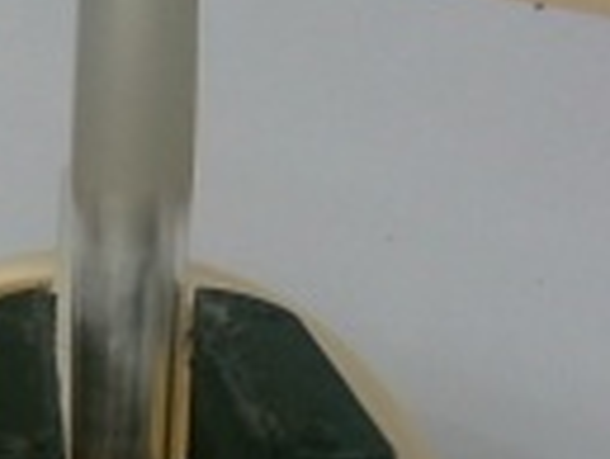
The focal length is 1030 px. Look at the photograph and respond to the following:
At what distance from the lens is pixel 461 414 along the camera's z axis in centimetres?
23.8

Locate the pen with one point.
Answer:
(144, 106)

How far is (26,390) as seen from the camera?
83 millimetres

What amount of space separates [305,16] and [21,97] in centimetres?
8.8

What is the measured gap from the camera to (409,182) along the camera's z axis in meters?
0.280

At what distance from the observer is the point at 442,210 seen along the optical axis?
0.274m

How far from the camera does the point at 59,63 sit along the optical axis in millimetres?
316

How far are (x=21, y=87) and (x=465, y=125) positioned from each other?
128 millimetres

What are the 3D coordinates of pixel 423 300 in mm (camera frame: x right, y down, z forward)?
(26, 17, 257)

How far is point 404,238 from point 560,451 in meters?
0.064

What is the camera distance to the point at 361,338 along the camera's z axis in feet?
0.824

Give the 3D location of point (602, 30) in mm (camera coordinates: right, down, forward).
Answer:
(76, -52, 311)

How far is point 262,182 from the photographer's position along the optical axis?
282mm

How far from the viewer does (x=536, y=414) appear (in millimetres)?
238
